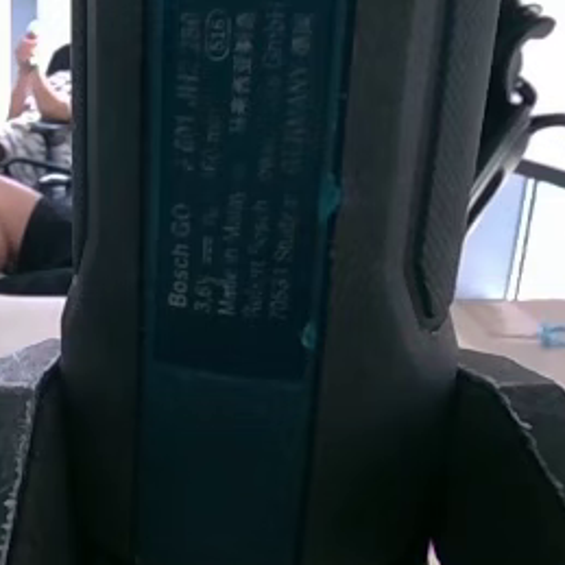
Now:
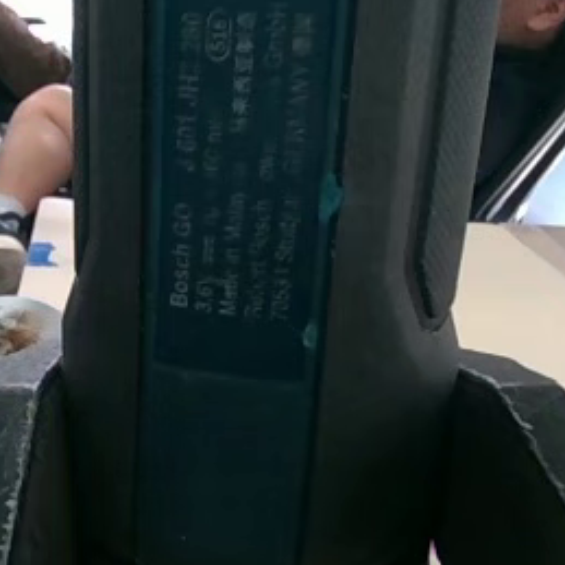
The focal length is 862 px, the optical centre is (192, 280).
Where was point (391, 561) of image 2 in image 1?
on the gripper
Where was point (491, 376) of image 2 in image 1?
on the gripper
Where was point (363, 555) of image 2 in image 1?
on the gripper
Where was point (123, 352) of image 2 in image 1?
on the gripper
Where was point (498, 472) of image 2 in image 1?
on the gripper
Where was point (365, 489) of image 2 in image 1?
on the gripper
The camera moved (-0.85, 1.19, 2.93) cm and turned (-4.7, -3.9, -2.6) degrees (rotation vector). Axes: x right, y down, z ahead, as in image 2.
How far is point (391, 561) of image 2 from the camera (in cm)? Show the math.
Same point in image 1: it moves with the camera, so can't triangulate
Depth ≈ 8.1 cm
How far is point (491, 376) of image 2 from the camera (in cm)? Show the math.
Same point in image 1: it moves with the camera, so can't triangulate
Depth ≈ 7.9 cm
